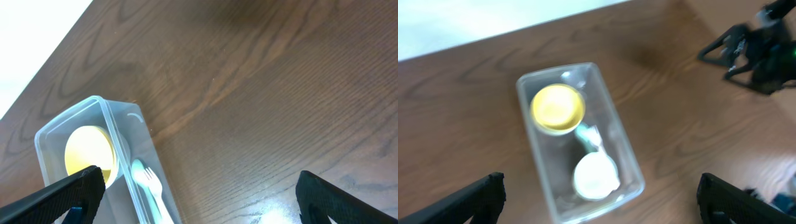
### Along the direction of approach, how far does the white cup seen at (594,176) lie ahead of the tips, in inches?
8

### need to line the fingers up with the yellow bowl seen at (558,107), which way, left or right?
left

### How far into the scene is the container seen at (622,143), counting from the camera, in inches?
18

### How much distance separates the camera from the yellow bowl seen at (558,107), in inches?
19

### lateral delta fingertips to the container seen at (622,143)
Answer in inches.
right by 2

